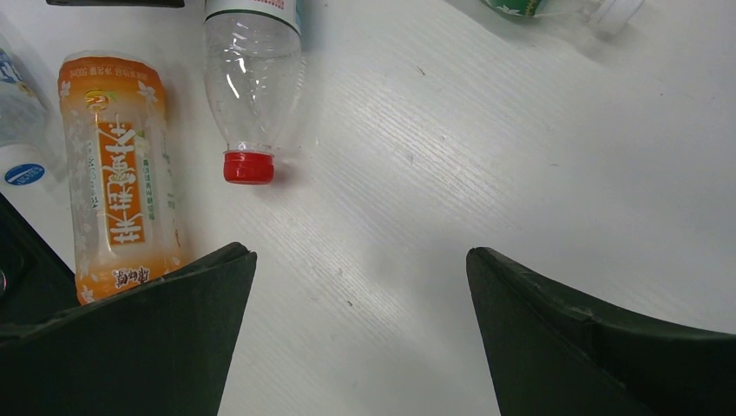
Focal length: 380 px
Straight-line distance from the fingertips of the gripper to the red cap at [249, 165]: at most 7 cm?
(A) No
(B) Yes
A

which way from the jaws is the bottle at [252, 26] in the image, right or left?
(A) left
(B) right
A

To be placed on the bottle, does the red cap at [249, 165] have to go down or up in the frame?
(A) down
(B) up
B

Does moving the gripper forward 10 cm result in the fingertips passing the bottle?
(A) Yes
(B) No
B

